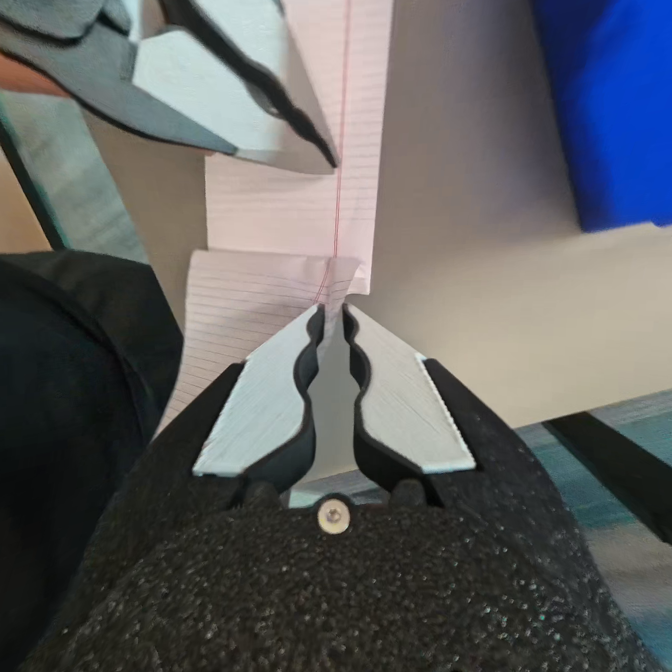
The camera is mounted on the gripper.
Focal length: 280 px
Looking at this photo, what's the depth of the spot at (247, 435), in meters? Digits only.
0.071

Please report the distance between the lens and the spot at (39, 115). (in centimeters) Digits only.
114.3

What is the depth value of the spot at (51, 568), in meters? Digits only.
0.178

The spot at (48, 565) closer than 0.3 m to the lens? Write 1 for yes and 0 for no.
1

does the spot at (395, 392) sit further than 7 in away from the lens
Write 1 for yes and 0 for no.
0

